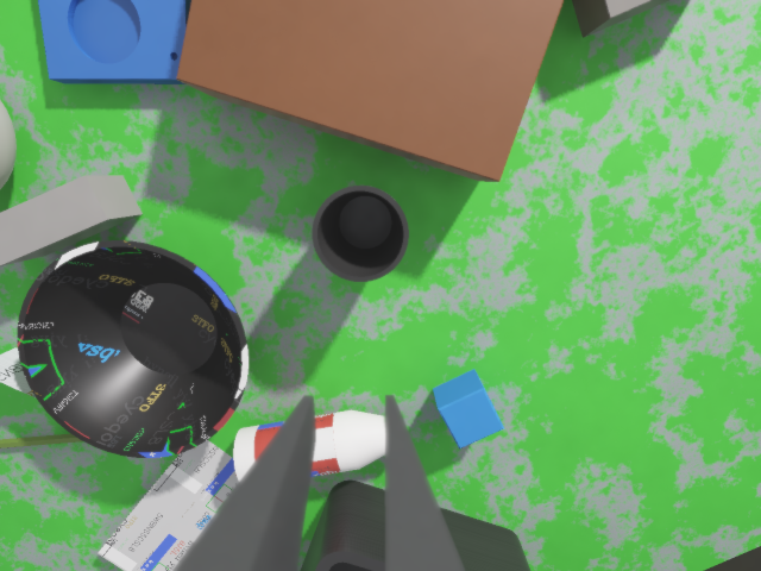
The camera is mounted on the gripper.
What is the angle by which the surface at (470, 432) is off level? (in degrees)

Approx. 0°

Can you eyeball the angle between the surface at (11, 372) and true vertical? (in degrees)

Approx. 0°

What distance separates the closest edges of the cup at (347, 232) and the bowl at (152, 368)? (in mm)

Approx. 69 mm

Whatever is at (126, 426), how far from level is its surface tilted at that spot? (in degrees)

Approx. 60°

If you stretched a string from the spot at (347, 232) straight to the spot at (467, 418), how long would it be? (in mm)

Approx. 159 mm

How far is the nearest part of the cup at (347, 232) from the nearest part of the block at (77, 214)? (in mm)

Approx. 136 mm

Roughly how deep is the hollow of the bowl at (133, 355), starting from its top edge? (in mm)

Approx. 52 mm

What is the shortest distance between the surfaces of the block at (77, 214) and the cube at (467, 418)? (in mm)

Approx. 254 mm

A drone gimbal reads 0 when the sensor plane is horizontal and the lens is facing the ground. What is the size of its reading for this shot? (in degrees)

Approx. 13°

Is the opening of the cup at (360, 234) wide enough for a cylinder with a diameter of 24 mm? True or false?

True

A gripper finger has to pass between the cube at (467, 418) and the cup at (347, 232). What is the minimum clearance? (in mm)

Approx. 114 mm

